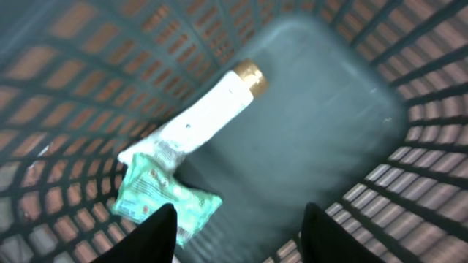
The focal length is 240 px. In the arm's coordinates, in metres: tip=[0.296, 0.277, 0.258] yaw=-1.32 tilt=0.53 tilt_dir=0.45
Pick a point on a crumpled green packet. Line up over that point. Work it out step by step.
Crumpled green packet: pixel (164, 197)
Spot straight below the gripper: (253, 167)
Offset right in the image ≈ -0.110 m
Offset up in the image ≈ -0.037 m
Image right, in the arm's axes = (cos(yaw), sin(yaw)) = (cos(-1.32), sin(-1.32)) = (0.248, -0.969)
Image up, in the arm's axes = (-sin(yaw), cos(yaw)) = (0.969, 0.248)
Move = offset right · image right + offset up · image up = -0.110 · (0.248, -0.969) + (-0.037) · (0.969, 0.248) = (-0.063, 0.097) m
New position = tip + move = (0.296, 0.277) + (-0.063, 0.097) = (0.233, 0.374) m
Distance to move = √((-0.063)² + 0.097²) = 0.116 m
Already lined up (within 0.02 m)? 0.116 ≥ 0.02, so no
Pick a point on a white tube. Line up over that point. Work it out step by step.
White tube: pixel (212, 113)
Spot straight below the gripper: (253, 167)
Offset right in the image ≈ -0.049 m
Offset up in the image ≈ 0.068 m
Image right, in the arm's axes = (cos(yaw), sin(yaw)) = (cos(-1.32), sin(-1.32)) = (0.248, -0.969)
Image up, in the arm's axes = (-sin(yaw), cos(yaw)) = (0.969, 0.248)
Move = offset right · image right + offset up · image up = -0.049 · (0.248, -0.969) + 0.068 · (0.969, 0.248) = (0.054, 0.064) m
New position = tip + move = (0.296, 0.277) + (0.054, 0.064) = (0.350, 0.341) m
Distance to move = √(0.054² + 0.064²) = 0.084 m
Already lined up (within 0.02 m)? 0.084 ≥ 0.02, so no
